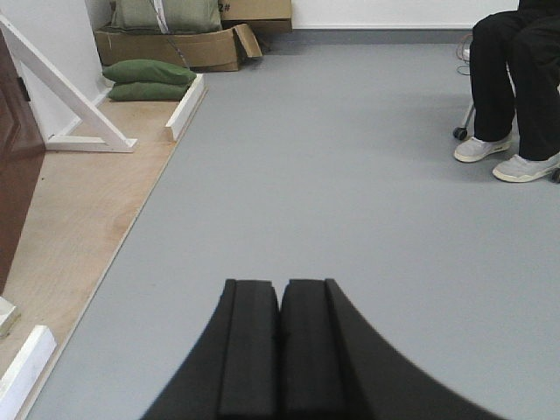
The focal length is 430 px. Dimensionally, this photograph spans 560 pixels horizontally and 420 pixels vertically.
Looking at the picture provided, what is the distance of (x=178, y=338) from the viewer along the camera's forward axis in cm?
118.1

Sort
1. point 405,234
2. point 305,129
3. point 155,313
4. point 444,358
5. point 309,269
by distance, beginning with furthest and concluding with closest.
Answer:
point 305,129
point 405,234
point 309,269
point 155,313
point 444,358

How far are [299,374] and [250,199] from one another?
159.2cm

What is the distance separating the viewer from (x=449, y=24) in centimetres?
309.0

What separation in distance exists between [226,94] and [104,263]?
1394 millimetres

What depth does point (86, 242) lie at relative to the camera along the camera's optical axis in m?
1.481

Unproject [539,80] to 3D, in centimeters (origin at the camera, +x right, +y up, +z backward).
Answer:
(93.7, 41.9, -156.8)

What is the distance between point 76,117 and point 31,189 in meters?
0.628

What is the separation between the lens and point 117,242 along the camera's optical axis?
1.481 m

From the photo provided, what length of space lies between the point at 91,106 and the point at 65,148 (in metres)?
0.269

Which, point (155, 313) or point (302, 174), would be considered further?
point (302, 174)

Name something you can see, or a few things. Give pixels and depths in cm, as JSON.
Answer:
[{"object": "door", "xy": [16, 184], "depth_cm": 157.3}]

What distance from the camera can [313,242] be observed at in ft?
4.847

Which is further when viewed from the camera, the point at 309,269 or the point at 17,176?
the point at 17,176

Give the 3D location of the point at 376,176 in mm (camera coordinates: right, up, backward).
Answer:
(403, 85, -1793)

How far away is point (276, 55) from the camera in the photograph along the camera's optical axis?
120.08 inches

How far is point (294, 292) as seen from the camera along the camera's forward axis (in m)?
0.125

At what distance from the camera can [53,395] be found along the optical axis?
1.060 metres
